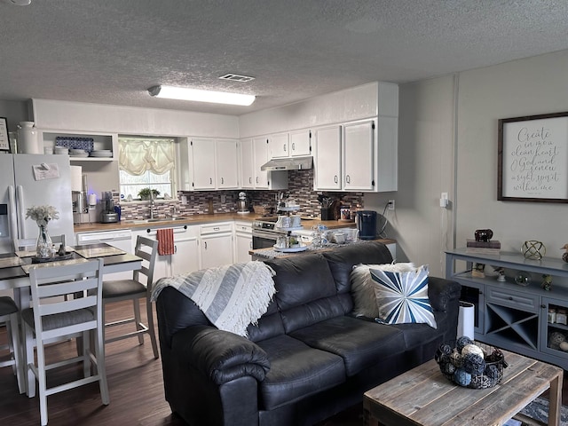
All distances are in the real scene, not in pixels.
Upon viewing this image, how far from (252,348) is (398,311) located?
125cm

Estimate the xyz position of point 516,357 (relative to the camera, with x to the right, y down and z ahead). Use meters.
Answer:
(1.31, 0.81, 2.41)

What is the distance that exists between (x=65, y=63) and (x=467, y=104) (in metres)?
3.61

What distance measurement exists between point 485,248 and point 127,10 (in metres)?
3.31

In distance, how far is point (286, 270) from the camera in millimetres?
3104

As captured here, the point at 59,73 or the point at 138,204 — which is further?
the point at 138,204

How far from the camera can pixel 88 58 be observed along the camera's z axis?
10.9ft

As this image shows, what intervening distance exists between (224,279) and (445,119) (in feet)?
9.40

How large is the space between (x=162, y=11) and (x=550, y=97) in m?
3.10

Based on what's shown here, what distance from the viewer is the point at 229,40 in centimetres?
297

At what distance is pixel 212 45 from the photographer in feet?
10.1

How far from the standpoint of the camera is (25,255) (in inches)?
142

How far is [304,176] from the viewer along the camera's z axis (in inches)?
241

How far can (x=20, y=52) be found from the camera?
10.4 feet

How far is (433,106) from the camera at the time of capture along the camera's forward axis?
438 cm

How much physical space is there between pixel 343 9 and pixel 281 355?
6.73 ft

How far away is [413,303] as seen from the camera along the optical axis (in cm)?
304

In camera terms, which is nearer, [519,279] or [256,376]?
[256,376]

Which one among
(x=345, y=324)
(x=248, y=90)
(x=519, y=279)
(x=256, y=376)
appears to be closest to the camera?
(x=256, y=376)

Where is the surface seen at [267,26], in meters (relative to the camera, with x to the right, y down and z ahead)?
(-0.10, -1.18, 2.70)

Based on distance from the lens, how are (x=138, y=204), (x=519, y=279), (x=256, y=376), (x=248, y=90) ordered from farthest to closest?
(x=138, y=204), (x=248, y=90), (x=519, y=279), (x=256, y=376)

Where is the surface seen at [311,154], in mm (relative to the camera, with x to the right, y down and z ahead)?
(338, -725, 5320)
